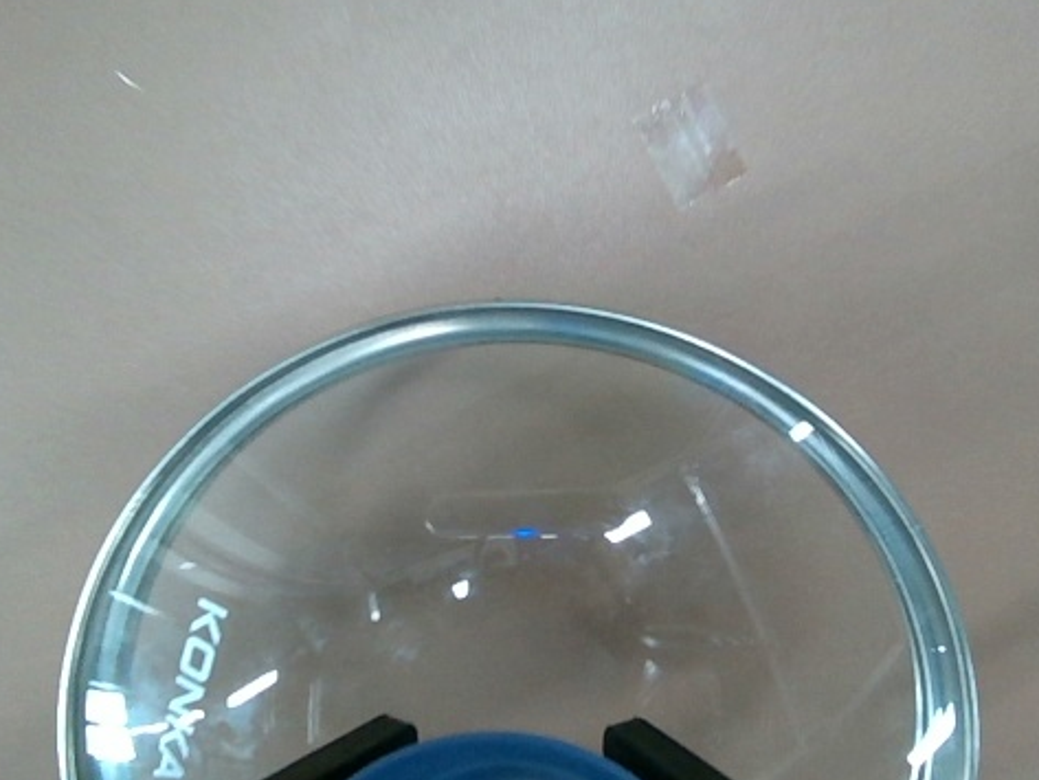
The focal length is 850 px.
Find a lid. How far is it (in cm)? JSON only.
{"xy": [545, 519], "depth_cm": 25.8}
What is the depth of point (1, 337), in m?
0.242
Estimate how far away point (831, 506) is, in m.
0.260
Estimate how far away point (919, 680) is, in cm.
17.1
